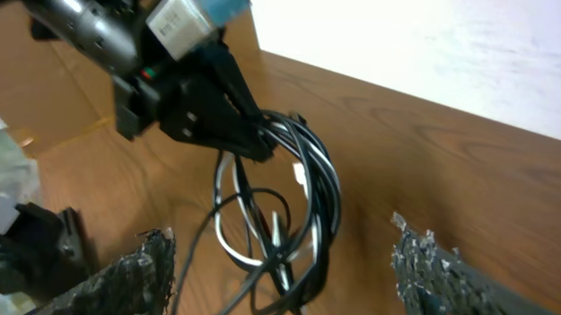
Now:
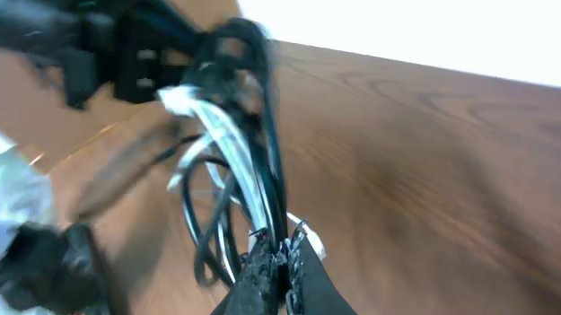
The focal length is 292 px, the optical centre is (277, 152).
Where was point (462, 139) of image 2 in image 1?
[454, 172]
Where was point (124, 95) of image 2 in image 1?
moved
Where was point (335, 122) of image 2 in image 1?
[335, 142]
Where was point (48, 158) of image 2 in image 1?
[38, 143]
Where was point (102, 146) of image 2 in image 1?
[98, 138]
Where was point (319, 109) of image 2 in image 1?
[321, 128]
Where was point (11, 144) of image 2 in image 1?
[3, 124]
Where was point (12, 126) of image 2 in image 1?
[8, 105]
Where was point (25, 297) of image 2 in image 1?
[16, 279]
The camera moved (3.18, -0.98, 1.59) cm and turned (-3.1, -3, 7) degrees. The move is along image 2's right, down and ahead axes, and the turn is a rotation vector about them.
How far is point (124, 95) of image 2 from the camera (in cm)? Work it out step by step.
In image 1: it moved, so can't triangulate
Depth: about 20.6 cm
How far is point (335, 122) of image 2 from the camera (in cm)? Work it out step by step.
In image 1: (335, 142)
Lens distortion: small
With the camera's turn undone = (335, 142) rotated by (3.1, 3, -7) degrees = (349, 118)
Shift in x = 349 - 335 = 14 px
Pixels from centre = 349 - 277 = 72 px
Depth = (focal length * move right - pixels from centre * move ahead) / shift = (292 * 3.18 - 72 * 1.59) / 14 = (928.56 - 114.48) / 14 = 814.08 / 14 = 58.1 cm
